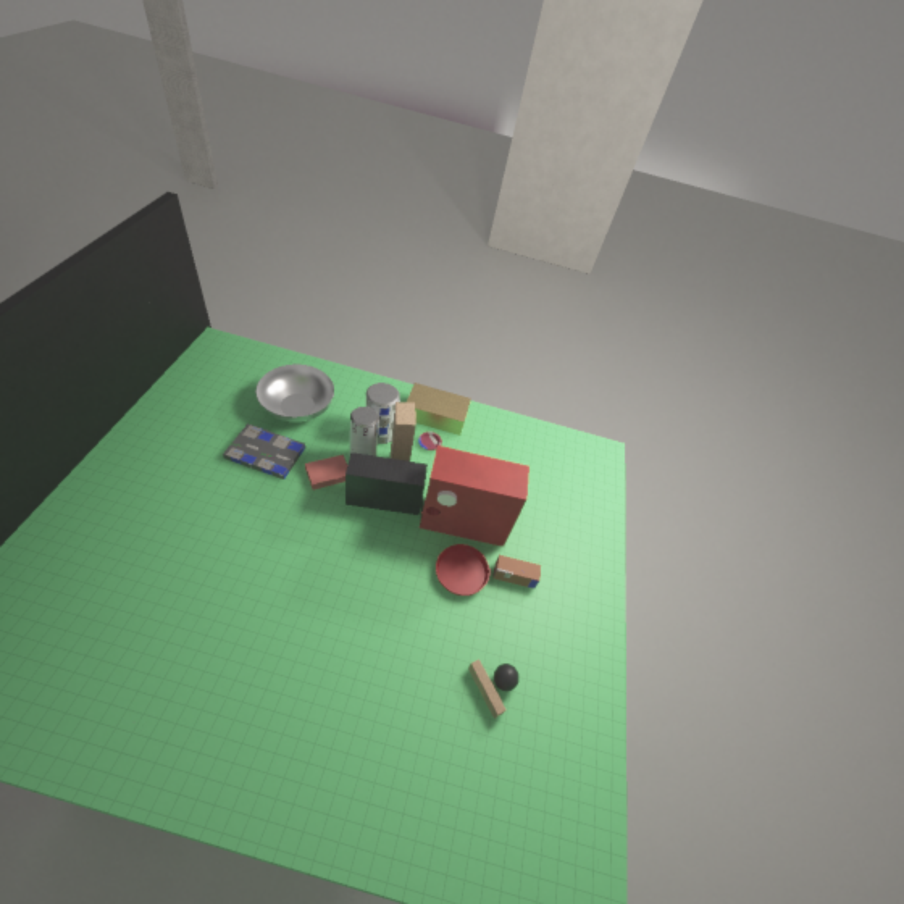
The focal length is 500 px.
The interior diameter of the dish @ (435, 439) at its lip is 4.1 cm.
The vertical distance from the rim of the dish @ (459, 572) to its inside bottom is 1.4 cm.
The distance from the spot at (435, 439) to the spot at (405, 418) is 19.4 cm.
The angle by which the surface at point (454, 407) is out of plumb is 90 deg.
